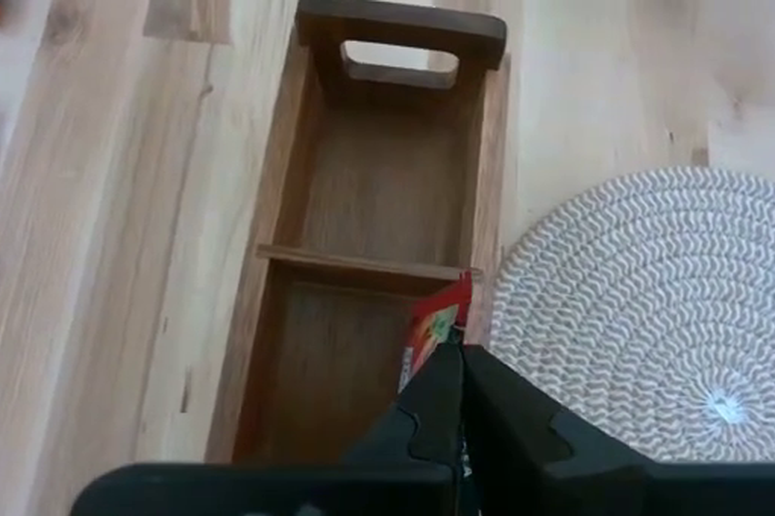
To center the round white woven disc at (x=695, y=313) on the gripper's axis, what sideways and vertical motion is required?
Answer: 10.3 centimetres right, 2.8 centimetres down
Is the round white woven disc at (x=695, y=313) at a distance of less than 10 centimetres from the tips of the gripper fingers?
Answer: No
